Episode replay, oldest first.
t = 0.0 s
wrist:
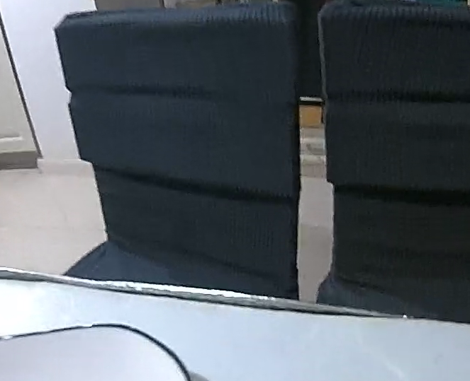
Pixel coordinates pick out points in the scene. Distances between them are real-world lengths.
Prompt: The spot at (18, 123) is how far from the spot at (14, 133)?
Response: ~0.06 meters

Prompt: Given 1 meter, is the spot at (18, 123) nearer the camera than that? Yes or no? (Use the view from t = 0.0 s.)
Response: no

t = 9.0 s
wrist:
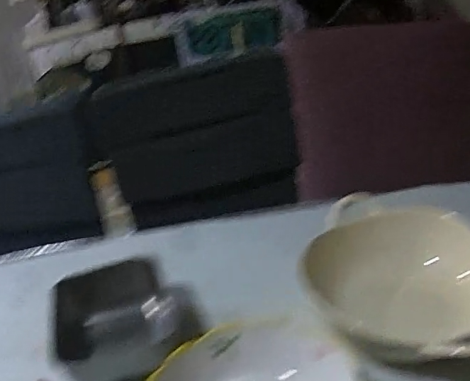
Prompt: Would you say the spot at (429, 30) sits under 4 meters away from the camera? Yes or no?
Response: yes

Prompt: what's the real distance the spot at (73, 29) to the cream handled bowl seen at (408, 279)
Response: ~1.80 meters

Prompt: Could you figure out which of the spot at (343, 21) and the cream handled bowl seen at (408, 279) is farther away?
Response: the spot at (343, 21)

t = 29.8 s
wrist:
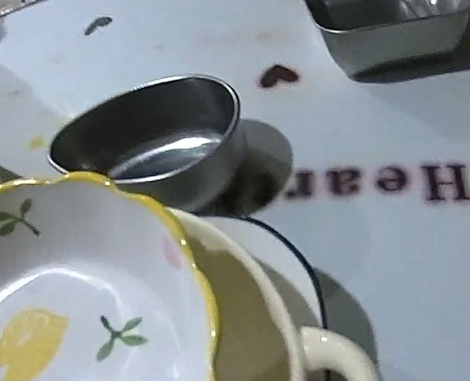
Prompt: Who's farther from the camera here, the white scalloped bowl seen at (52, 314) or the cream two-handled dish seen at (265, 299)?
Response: the white scalloped bowl

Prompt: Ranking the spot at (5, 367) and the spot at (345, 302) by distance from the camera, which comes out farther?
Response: the spot at (345, 302)

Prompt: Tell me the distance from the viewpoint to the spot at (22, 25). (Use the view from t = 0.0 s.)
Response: ~1.81 meters

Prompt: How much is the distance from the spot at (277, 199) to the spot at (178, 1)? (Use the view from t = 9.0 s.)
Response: ~1.24 meters

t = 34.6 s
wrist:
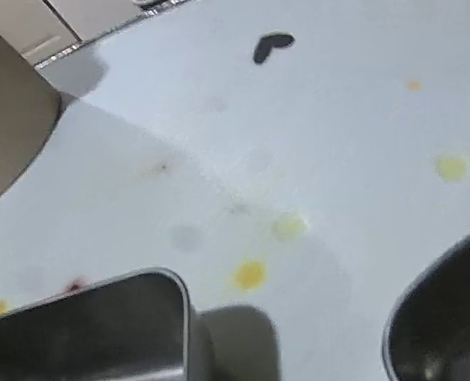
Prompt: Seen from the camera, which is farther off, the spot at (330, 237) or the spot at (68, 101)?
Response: the spot at (68, 101)

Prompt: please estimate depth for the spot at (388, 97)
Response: ~0.25 meters

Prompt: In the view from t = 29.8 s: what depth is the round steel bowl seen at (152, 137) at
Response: ~0.32 meters

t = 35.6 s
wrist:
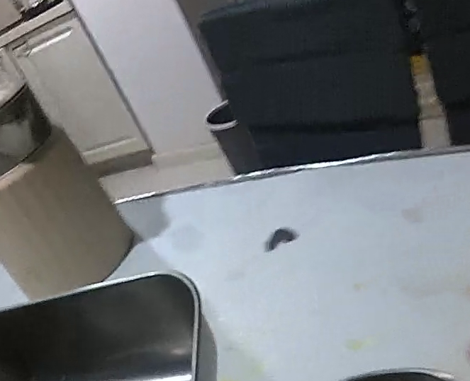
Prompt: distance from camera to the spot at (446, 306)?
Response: ~0.34 meters

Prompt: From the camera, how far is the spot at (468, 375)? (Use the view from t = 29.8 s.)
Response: ~0.19 meters

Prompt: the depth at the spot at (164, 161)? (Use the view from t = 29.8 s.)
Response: ~0.32 meters

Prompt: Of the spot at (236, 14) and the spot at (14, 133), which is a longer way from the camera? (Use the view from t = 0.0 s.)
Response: the spot at (14, 133)

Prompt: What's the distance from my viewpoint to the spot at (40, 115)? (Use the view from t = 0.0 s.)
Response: ~2.01 meters

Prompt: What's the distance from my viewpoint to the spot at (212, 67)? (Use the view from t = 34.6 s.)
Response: ~0.33 meters

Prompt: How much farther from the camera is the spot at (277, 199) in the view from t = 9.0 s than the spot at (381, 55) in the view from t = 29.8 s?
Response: 0.78 meters

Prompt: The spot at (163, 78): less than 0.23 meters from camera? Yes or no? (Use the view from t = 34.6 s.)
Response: no

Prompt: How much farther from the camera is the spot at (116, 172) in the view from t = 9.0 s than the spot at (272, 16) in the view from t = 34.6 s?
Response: 0.66 meters

